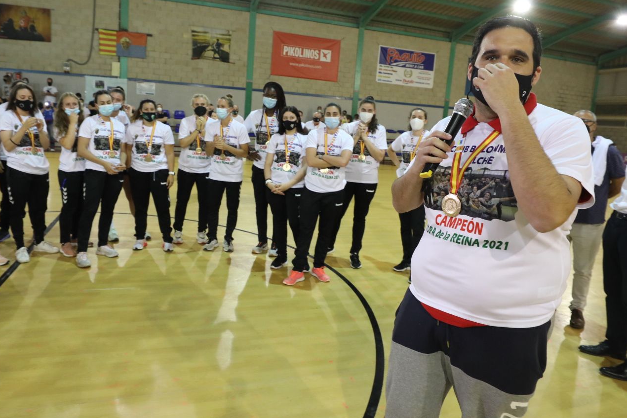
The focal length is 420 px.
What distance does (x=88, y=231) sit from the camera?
4143 millimetres

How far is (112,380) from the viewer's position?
2490mm

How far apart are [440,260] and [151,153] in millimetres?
3930

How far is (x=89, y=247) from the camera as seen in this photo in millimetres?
4771

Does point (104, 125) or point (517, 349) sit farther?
point (104, 125)

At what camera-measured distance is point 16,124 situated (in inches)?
157

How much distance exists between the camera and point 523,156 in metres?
1.13

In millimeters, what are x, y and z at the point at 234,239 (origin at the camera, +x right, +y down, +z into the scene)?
(-1072, 394, 5536)

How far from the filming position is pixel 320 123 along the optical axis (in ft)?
14.8

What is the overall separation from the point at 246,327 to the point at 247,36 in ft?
46.9

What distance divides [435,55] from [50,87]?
49.3 ft

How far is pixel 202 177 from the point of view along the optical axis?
16.2 feet

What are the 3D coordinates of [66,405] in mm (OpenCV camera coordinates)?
(-1353, 1072, 2242)

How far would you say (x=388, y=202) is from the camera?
29.9 feet

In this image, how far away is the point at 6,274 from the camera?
3827 mm

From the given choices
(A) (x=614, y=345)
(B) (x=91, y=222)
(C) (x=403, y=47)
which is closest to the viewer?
(A) (x=614, y=345)

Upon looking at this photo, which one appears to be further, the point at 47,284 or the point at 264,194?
the point at 264,194

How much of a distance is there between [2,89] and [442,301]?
16447mm

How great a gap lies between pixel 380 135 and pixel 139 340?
3268mm

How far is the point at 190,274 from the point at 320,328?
156cm

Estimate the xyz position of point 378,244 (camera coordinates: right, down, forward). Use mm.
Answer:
(896, 480, 5903)

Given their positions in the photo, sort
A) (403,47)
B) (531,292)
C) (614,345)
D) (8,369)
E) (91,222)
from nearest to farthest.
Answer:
(531,292)
(8,369)
(614,345)
(91,222)
(403,47)

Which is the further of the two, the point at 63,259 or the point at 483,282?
the point at 63,259
